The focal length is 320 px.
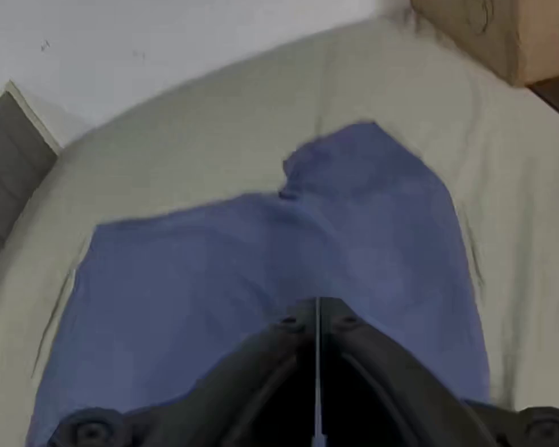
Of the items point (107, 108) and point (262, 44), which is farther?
point (107, 108)

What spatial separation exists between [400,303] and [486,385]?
0.408ft

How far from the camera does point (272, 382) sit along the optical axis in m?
0.07

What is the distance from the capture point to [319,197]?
450 mm

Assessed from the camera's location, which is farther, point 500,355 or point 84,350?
point 84,350

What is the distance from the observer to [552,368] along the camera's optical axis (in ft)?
0.70

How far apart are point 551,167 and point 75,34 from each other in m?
1.36

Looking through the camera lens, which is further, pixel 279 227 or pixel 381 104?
pixel 381 104

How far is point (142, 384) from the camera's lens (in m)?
0.37

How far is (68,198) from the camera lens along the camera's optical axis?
81.6cm

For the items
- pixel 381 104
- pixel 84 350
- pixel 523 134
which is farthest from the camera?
pixel 381 104

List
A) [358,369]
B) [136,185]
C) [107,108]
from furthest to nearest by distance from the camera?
[107,108] → [136,185] → [358,369]

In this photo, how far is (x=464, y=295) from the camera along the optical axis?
0.974ft

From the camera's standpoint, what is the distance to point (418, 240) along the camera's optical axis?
35.8 centimetres

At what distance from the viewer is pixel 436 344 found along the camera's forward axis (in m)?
0.28

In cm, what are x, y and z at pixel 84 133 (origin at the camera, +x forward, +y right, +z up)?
(117.4, -83.0, 34.2)

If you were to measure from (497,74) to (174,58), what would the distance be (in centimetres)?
97.4

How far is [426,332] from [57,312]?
0.62 m

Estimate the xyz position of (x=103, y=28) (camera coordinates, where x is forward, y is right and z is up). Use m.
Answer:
(0.865, -0.627, 0.628)

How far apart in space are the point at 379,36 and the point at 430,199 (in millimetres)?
599

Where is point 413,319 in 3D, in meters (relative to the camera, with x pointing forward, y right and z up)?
(0.304, 0.133, -0.102)

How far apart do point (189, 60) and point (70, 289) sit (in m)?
0.81

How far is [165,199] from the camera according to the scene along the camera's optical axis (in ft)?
1.99
